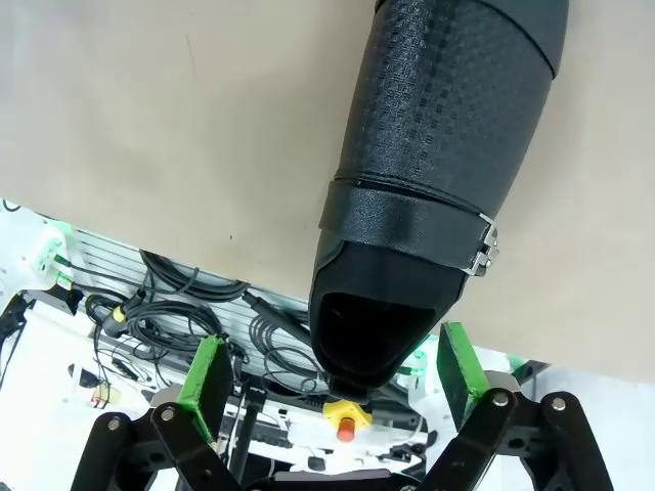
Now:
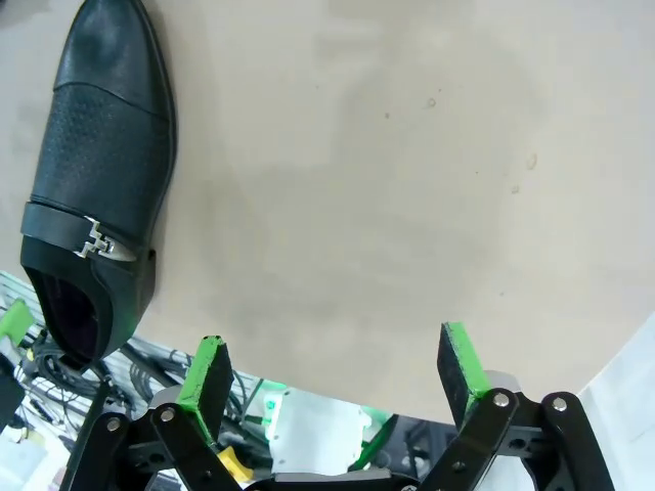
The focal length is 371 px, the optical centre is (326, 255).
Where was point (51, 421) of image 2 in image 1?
[136, 379]
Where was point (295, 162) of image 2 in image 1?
[638, 153]
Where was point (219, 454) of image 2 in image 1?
[342, 401]
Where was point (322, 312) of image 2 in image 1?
[588, 288]
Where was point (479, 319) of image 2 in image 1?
out of view
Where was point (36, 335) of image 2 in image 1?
[128, 294]
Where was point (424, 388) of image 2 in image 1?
[621, 348]
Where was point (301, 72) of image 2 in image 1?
out of view
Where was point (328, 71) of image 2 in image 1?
out of view
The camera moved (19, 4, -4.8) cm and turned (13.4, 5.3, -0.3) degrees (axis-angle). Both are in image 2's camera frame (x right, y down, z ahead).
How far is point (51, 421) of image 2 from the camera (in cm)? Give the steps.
Same point in image 1: (136, 379)
Lens distortion: too large to triangulate
Depth ≈ 73.5 cm
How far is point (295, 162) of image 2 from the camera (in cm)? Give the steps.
Same point in image 1: (638, 153)
Lens distortion: too large to triangulate
Depth ≈ 23.1 cm
